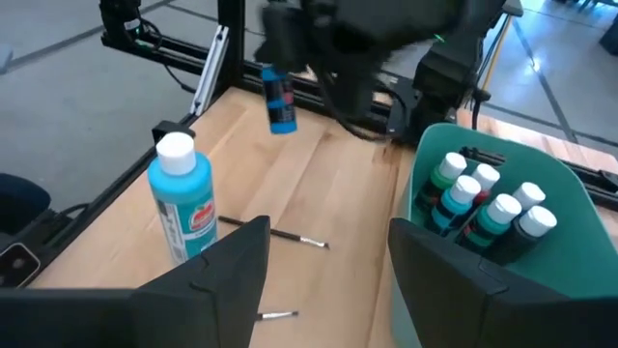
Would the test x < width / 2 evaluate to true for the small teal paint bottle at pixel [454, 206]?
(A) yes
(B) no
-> B
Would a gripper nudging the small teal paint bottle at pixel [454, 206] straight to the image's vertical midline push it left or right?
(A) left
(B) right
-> A
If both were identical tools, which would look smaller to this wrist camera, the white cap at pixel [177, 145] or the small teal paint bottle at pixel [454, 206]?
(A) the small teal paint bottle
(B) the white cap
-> A
